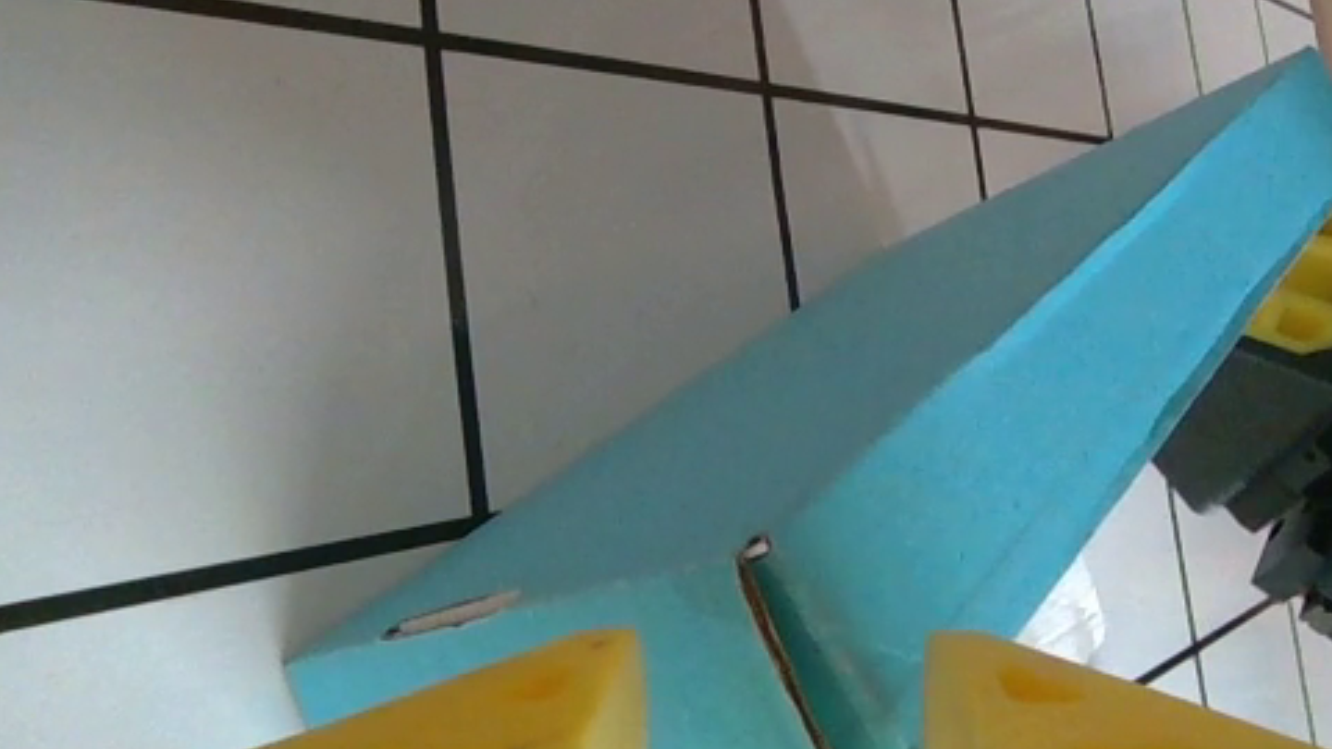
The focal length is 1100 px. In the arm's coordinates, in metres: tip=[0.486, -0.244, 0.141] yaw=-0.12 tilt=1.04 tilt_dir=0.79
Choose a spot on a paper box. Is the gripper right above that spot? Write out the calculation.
Paper box: pixel (894, 467)
Spot straight below the gripper: (210, 641)
Gap right in the image ≈ 0.023 m
Gap up in the image ≈ 0.021 m
Image right, in the arm's axes = (cos(yaw), sin(yaw)) = (cos(-0.12), sin(-0.12)) = (0.993, -0.120)
Image up, in the arm's axes = (-sin(yaw), cos(yaw)) = (0.120, 0.993)
Move = gap right × image right + gap up × image up = 0.023 × (0.993, -0.120) + 0.021 × (0.120, 0.993) = (0.025, 0.018) m
Target = tip + move = (0.486, -0.244) + (0.025, 0.018) = (0.511, -0.226) m
Distance to move = √(0.025² + 0.018²) = 0.031 m
Lined up (within 0.02 m)? 0.031 ≥ 0.02, so no
